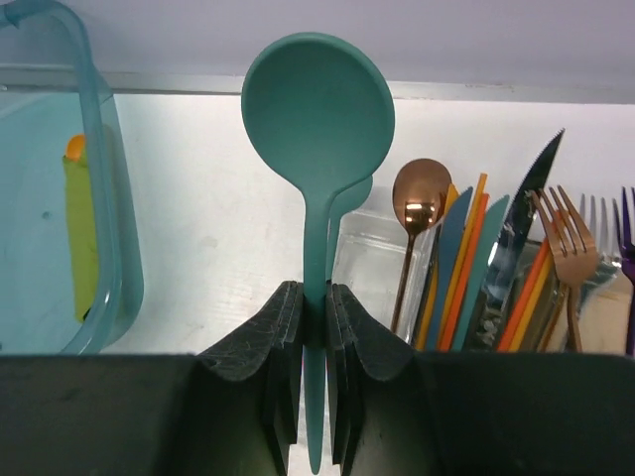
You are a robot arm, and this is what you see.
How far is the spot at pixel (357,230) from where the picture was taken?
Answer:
approx. 33.9cm
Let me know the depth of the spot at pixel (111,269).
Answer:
approx. 28.3cm
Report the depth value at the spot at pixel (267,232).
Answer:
approx. 35.6cm
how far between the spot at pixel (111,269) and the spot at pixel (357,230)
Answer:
approx. 19.6cm
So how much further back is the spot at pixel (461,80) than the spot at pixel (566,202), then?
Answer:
approx. 10.7cm
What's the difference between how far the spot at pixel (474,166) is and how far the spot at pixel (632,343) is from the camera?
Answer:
approx. 6.2cm
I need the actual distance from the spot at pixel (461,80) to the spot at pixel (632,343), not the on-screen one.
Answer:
approx. 25.0cm
